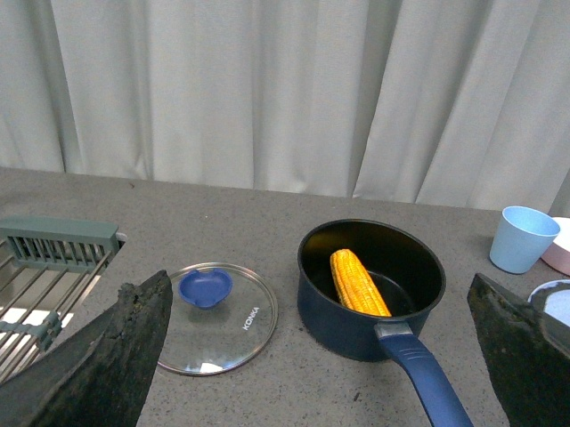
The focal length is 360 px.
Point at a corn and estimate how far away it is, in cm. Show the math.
Location: (359, 294)
Opposite edges: (339, 297), (371, 279)
Span in pixels = √((371 − 339)² + (297 − 279)²) = 37 px
Real span ≈ 4.4 cm
Distance from the camera = focal length × real span / span in pixels = 360 × 4.4 / 37 = 42.8 cm
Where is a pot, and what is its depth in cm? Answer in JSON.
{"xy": [406, 271], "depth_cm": 48.1}
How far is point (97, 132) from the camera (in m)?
0.675
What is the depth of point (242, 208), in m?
0.658
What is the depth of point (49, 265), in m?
0.614
